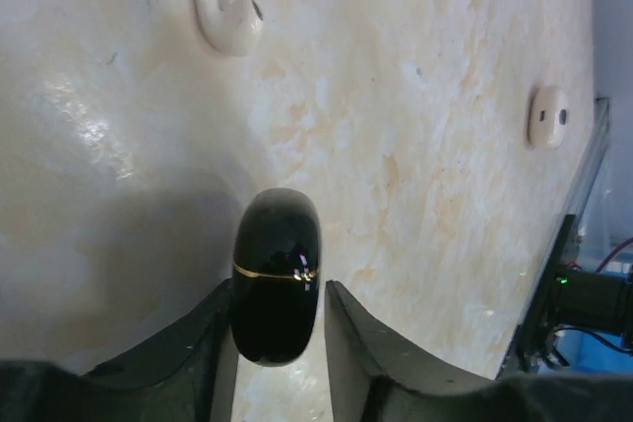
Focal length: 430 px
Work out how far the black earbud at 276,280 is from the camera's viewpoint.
10.0 centimeters
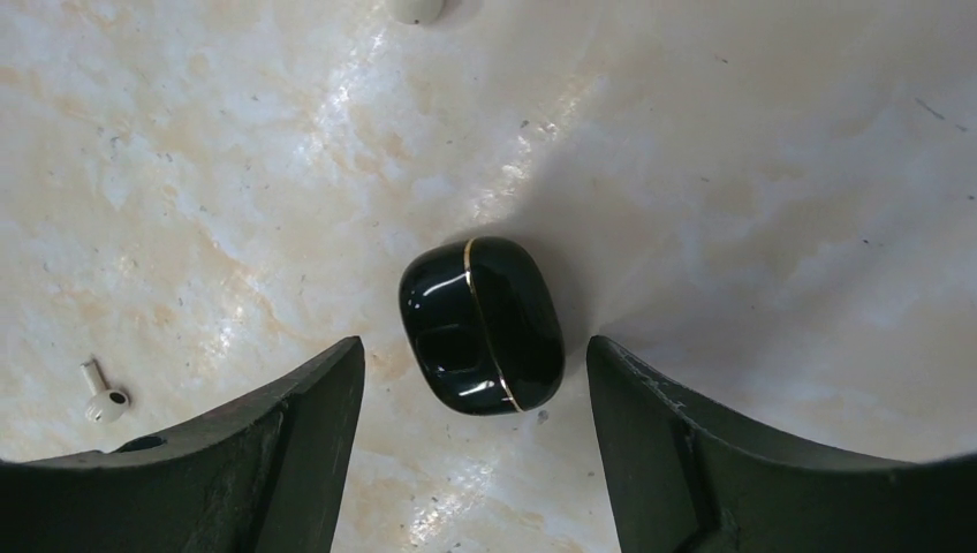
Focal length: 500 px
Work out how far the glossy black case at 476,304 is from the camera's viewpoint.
13.3 centimeters
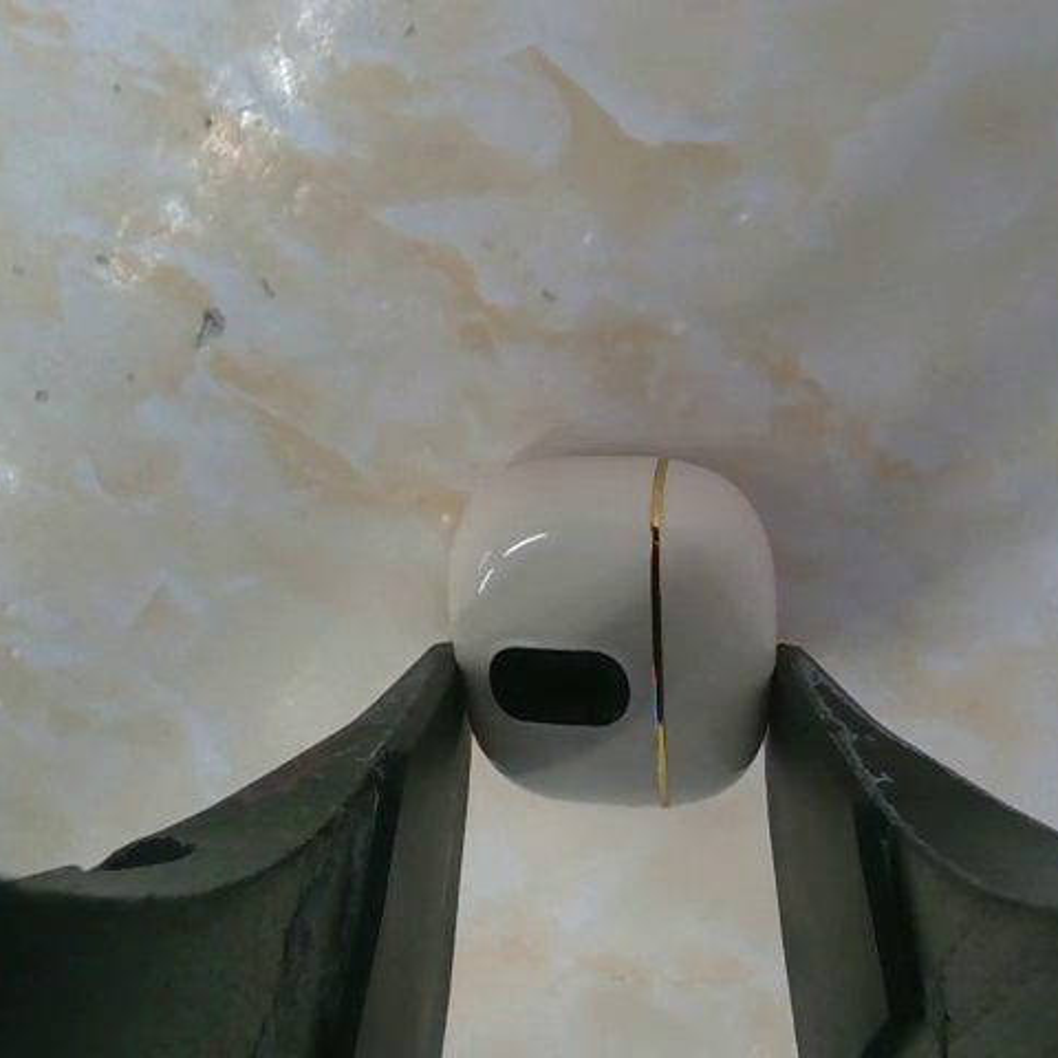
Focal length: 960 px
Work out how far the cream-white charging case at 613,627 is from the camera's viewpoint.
12.5 centimeters
